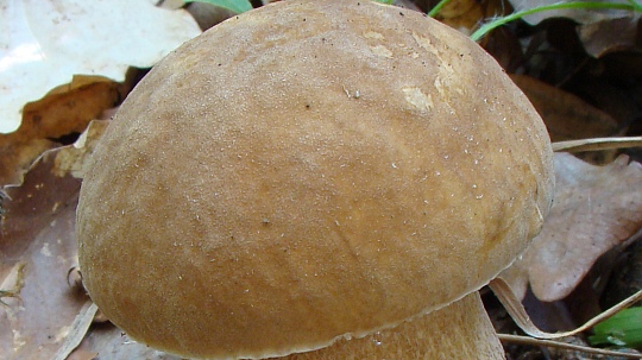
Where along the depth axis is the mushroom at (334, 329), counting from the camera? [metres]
0.161 metres.
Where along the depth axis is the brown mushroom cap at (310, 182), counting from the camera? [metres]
0.159 metres.
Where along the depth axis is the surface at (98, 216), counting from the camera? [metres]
0.174 metres.
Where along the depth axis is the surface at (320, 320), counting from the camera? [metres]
0.161 metres.
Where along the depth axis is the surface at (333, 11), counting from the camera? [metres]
0.174 metres.
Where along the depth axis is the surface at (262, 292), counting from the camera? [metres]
0.160 metres.
